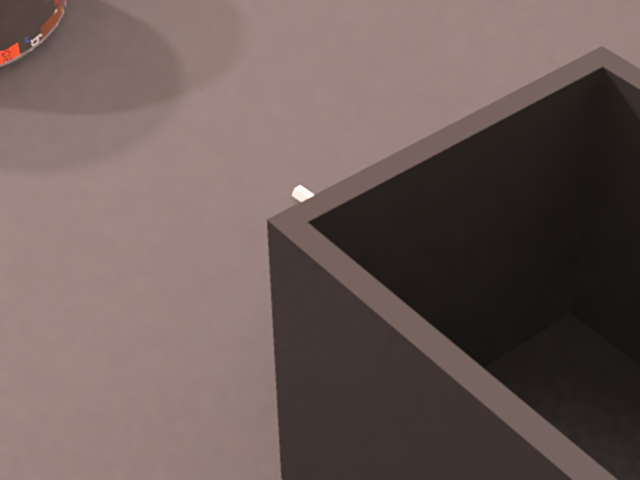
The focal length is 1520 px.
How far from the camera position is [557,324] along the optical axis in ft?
1.268

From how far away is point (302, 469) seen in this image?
342mm

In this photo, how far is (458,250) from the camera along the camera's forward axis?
0.340 metres

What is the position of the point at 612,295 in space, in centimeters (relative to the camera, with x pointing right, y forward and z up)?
(7.2, 37.2, -1.4)

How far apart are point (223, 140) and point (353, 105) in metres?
0.042

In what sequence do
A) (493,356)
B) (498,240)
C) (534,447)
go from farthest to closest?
(493,356), (498,240), (534,447)

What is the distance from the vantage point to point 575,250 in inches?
14.71

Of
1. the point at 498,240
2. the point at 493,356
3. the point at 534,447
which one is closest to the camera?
the point at 534,447

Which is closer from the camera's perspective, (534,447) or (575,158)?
(534,447)

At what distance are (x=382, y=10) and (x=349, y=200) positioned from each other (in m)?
0.208

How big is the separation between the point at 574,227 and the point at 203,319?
99mm

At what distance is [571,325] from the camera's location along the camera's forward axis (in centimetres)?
38.6

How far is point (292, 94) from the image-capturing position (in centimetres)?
46.7

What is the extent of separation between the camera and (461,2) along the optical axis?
1.653ft

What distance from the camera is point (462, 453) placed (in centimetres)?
27.8

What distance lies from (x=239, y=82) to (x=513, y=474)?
23.3 centimetres

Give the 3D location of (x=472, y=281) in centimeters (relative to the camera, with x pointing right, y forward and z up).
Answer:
(3.5, 35.1, -1.0)

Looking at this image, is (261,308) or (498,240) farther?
(261,308)

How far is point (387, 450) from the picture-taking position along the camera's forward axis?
0.992 feet

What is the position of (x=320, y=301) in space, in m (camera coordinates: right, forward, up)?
(0.000, 0.298, -0.012)

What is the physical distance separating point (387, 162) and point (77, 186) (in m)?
0.148

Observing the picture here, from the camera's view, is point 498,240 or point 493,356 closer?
point 498,240

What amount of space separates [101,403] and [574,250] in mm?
122
